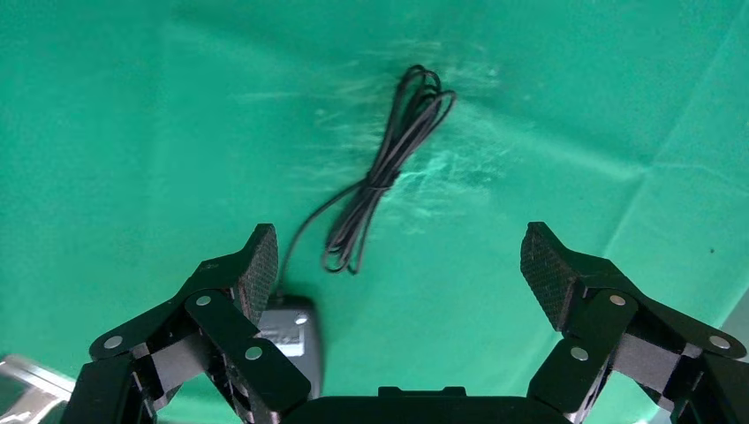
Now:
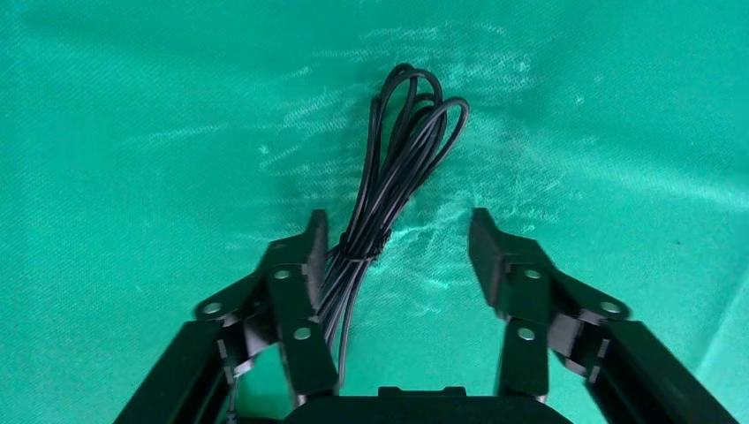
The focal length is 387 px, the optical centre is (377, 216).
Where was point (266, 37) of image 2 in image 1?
[330, 37]
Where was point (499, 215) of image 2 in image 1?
[468, 169]
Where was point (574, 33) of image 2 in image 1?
[526, 53]
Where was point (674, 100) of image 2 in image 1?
[586, 103]
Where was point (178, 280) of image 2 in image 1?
[252, 196]
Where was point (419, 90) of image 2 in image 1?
[427, 82]
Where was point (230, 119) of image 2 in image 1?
[300, 89]
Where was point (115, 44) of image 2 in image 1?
[230, 32]
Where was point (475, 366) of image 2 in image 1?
[444, 271]
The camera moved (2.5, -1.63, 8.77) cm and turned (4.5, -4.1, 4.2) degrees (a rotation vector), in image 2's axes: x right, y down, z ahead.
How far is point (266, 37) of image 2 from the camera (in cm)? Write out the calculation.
Match in image 1: (330, 37)
Lens distortion: small
With the camera's turn undone = (330, 37) rotated by (-4.5, 4.1, -4.2) degrees = (348, 76)
Shift in x = 348 - 266 = 82 px
Pixels from centre = 348 - 377 = -29 px
Depth = (focal length * move right - pixels from centre * move ahead) / shift = (387 * 2.5 - (-29) * 8.77) / 82 = (967.5 - (-254.33)) / 82 = 1221.83 / 82 = 14.9 cm
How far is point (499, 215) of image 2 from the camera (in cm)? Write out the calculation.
Match in image 1: (468, 169)
Lens distortion: small
With the camera's turn undone = (468, 169) rotated by (-4.5, 4.1, -4.2) degrees = (494, 191)
Shift in y = 191 - 215 = -24 px
Pixels from centre = 191 - 216 = -25 px
Depth = (focal length * move down - pixels from centre * move ahead) / shift = (387 * (-1.63) - (-25) * 8.77) / (-24) = (-630.81 - (-219.25)) / (-24) = -411.56 / (-24) = 17.1 cm
